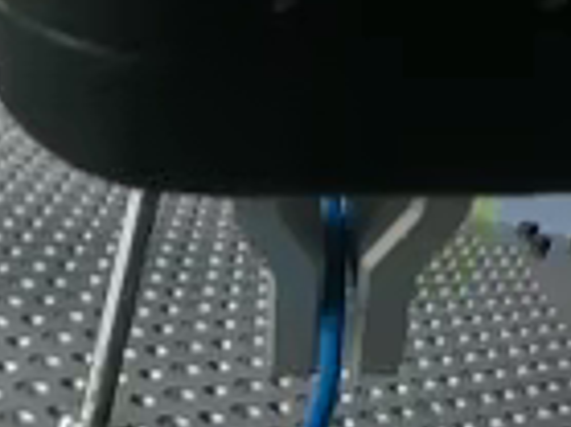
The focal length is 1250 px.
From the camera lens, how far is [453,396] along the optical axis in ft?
1.377

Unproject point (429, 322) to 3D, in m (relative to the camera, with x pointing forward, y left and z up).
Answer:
(0.491, -0.057, -0.043)

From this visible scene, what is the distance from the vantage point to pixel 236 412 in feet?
1.170

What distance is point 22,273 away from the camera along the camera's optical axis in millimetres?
423

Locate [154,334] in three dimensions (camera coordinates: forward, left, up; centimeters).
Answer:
(39.9, 4.2, -3.9)

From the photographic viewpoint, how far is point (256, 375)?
1.275 feet

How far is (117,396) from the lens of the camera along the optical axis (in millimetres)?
347

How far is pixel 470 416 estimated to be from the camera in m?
0.404

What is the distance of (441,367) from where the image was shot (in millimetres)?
444

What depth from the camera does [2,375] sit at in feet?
1.112

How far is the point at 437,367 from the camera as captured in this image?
0.443 meters

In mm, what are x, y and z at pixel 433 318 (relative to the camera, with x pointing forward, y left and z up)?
(500, -59, -42)
